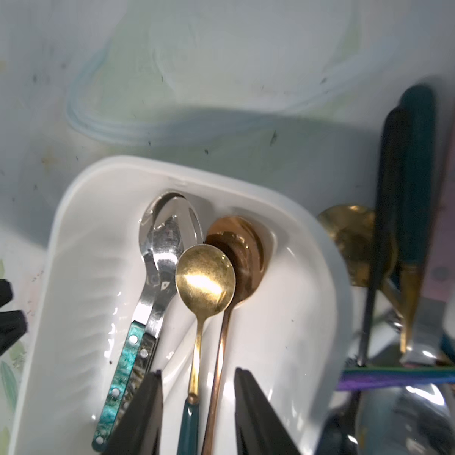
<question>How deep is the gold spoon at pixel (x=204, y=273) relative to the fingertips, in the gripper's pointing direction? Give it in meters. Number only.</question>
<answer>0.060</answer>
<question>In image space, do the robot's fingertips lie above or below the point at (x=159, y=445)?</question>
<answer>above</answer>
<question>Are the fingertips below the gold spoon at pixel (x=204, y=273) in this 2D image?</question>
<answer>yes</answer>
